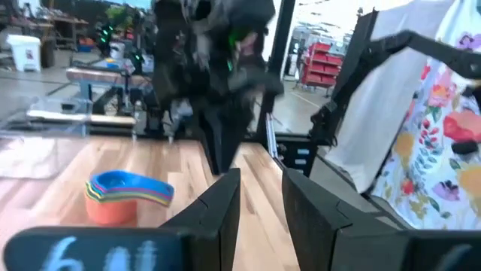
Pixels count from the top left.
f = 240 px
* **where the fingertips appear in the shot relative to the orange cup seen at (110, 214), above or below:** above
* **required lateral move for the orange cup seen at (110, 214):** left
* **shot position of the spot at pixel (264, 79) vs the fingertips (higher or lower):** higher
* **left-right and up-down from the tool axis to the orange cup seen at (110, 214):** left by 22.6 centimetres, then down by 19.7 centimetres
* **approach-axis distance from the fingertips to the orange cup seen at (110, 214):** 23.2 centimetres
